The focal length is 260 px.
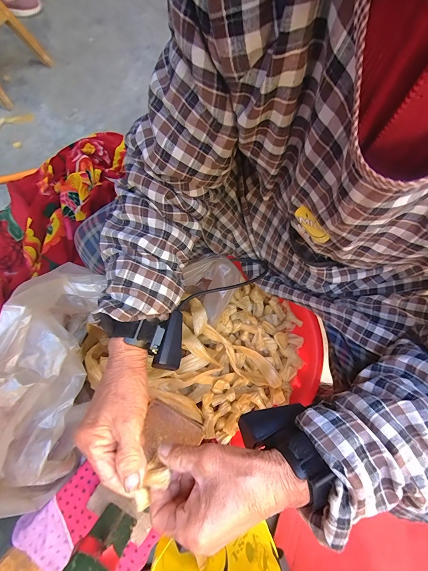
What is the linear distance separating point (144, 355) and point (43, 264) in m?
0.345

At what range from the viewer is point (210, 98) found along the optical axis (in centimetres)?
19.7

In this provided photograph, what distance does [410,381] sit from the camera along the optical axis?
0.247m

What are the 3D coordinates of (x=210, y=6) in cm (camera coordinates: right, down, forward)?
(-0.2, -15.2, 14.4)

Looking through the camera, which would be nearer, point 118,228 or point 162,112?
point 162,112

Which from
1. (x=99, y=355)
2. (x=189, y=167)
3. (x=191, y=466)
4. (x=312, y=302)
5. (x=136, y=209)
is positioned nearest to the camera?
(x=191, y=466)

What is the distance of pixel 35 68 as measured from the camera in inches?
39.70

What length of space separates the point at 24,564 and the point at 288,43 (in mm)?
548

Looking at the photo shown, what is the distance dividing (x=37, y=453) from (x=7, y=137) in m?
1.016

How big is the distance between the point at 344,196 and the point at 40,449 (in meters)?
0.381

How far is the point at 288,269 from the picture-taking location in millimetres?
382

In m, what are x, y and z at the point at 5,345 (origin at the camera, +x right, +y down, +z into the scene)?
(-0.202, 0.059, 0.255)

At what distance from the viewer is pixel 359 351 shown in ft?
1.097

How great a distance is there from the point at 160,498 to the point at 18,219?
554 millimetres

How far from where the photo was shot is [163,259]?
0.294 m

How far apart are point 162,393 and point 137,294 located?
0.657 ft

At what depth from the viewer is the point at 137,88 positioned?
960 millimetres

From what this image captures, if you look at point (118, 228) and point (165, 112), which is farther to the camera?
point (118, 228)

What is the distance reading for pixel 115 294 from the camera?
0.893 feet

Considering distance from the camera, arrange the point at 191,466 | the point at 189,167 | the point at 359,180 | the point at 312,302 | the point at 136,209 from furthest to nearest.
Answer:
1. the point at 312,302
2. the point at 136,209
3. the point at 189,167
4. the point at 191,466
5. the point at 359,180

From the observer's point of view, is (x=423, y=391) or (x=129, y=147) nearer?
(x=423, y=391)

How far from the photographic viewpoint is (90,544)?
0.784 feet

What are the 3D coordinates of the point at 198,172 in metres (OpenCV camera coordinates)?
(-0.016, -0.112, 0.260)
